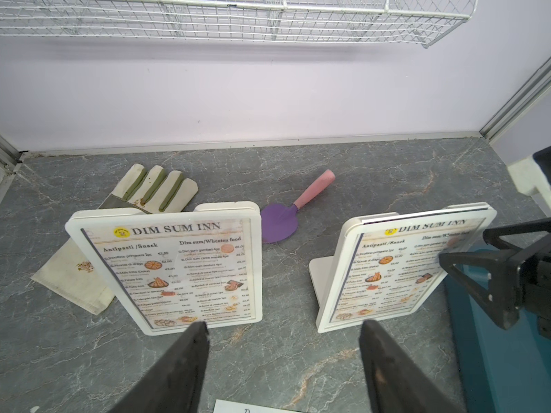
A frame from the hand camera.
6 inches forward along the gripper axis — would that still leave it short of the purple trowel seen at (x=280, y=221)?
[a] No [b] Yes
b
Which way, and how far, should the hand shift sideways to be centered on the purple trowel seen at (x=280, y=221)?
right by 0.1 inches
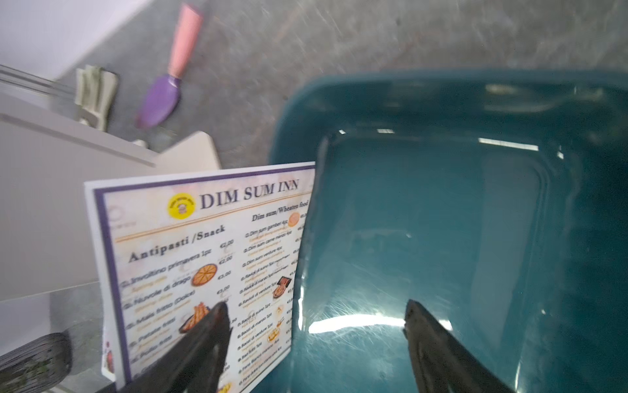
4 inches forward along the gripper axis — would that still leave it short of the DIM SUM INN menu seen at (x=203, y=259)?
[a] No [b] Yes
a
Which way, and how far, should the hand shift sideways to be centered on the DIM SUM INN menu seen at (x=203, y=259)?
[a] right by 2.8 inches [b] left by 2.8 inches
b
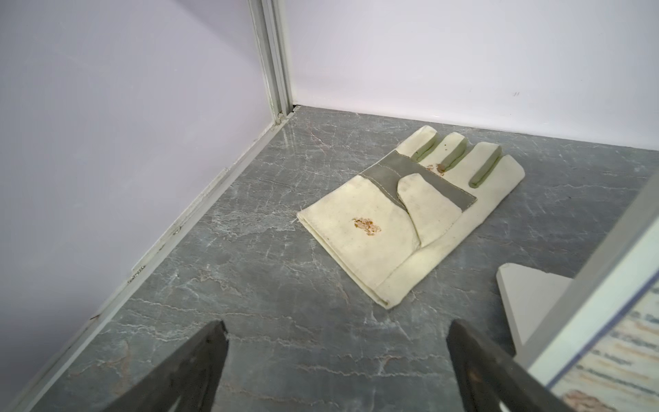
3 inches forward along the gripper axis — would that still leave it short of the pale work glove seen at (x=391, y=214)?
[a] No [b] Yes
b
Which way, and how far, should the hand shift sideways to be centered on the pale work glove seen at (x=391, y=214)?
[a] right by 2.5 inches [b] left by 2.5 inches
a
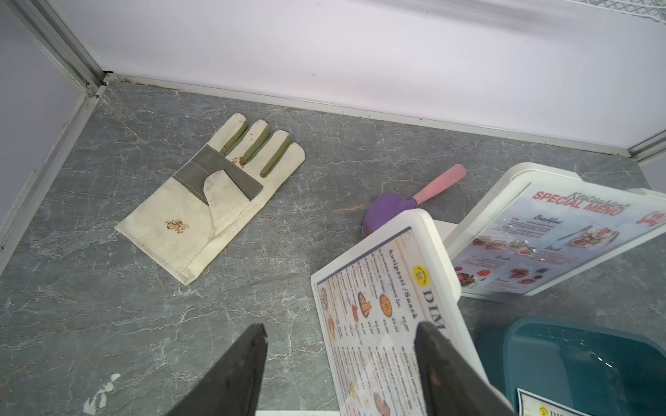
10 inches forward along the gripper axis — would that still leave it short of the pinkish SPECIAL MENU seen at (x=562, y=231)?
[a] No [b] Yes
a
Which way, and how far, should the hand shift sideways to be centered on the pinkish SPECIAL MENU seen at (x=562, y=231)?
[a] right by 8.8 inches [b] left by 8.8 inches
a
